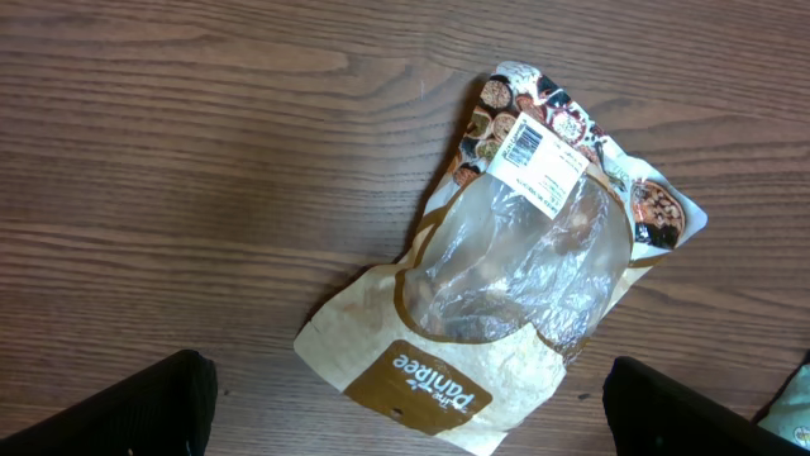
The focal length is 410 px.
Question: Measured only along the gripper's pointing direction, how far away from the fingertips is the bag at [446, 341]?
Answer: The bag at [446, 341]: 10.2 centimetres.

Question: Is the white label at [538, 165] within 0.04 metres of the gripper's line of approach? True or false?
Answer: False.

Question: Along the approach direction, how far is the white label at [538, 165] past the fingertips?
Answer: I'd say 13.9 centimetres.

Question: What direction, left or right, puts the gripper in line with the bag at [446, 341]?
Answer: Should be right.

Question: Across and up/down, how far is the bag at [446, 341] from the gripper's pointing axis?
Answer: You'd move 2.2 centimetres right and 7.9 centimetres down.

